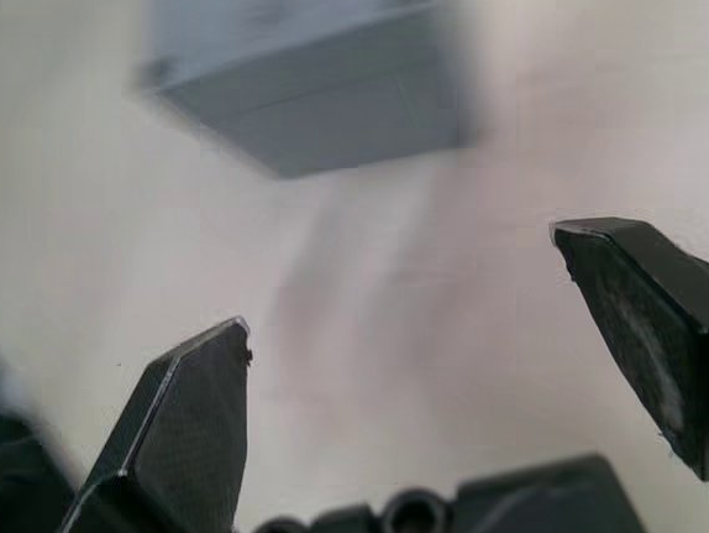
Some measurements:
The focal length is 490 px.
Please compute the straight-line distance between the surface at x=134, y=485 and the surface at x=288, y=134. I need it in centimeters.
9.3

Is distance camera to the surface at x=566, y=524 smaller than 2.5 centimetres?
No.

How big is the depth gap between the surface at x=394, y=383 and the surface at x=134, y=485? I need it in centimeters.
6.4

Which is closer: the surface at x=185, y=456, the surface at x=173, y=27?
surface at x=185, y=456

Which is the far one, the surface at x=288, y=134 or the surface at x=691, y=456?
surface at x=288, y=134

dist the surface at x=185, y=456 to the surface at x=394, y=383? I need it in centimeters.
6.5

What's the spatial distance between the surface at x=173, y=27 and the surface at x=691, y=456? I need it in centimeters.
12.8

